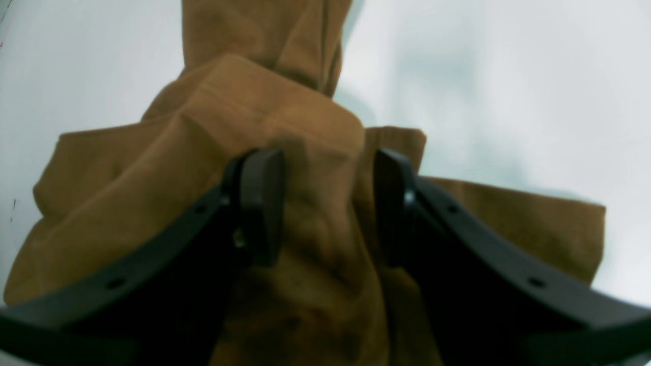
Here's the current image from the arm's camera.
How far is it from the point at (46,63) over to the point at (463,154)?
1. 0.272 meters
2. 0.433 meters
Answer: 2
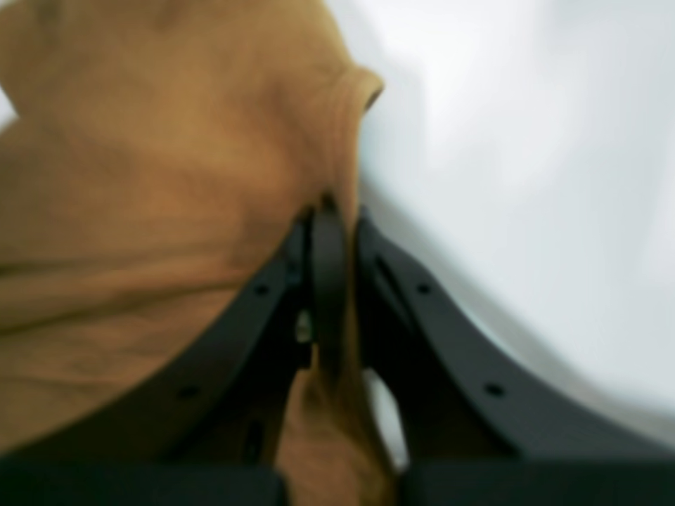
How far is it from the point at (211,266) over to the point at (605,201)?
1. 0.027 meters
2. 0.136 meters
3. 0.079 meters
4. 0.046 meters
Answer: 2
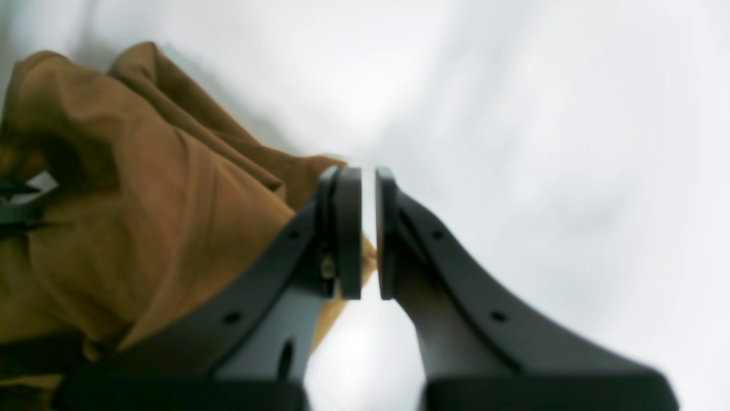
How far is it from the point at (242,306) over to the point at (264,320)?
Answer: 0.006 meters
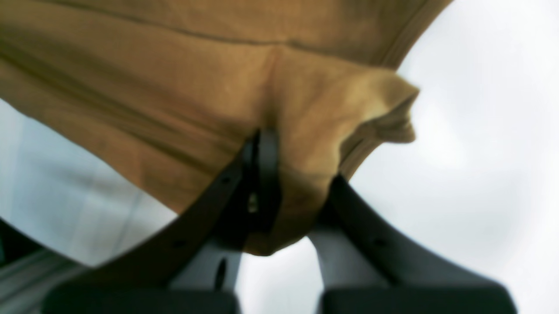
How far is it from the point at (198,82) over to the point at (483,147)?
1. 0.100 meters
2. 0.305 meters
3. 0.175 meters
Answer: 3
